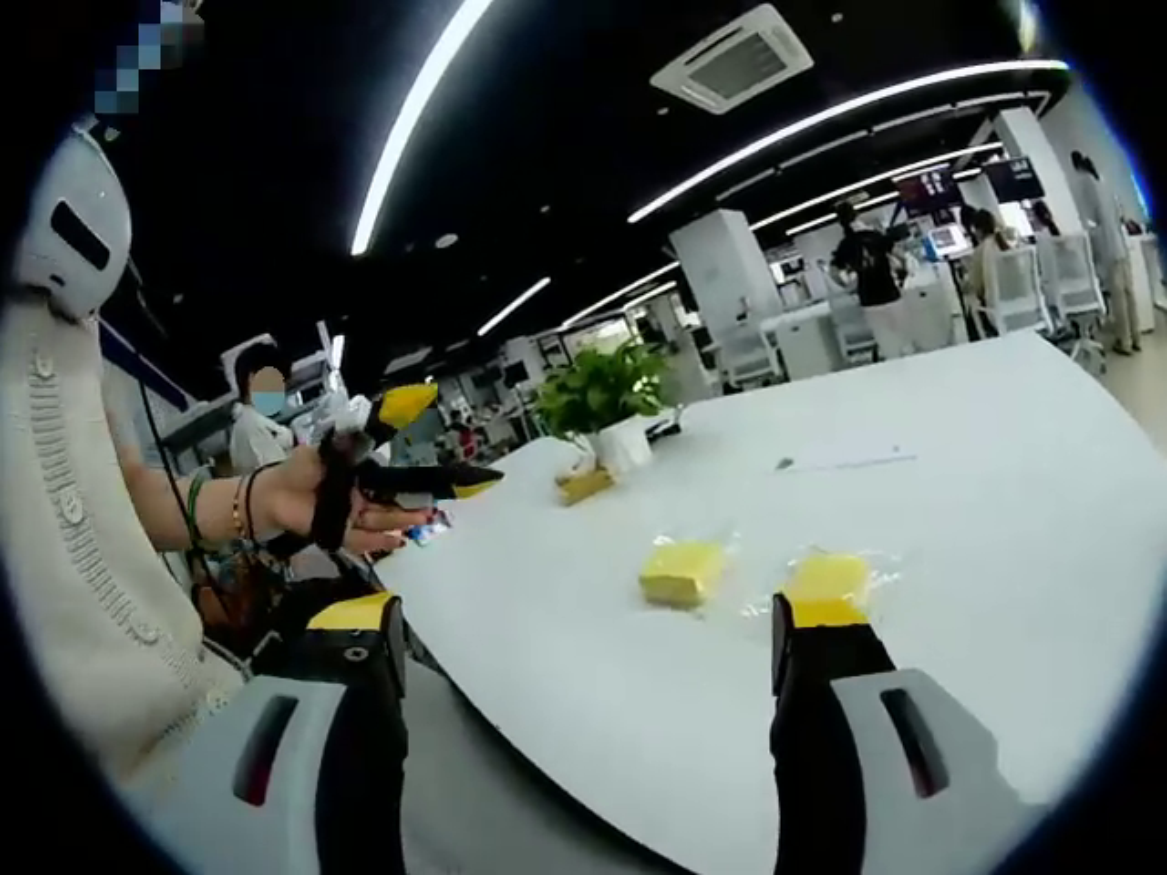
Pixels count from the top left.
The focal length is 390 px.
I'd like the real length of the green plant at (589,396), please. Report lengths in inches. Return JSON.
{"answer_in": 13.3}
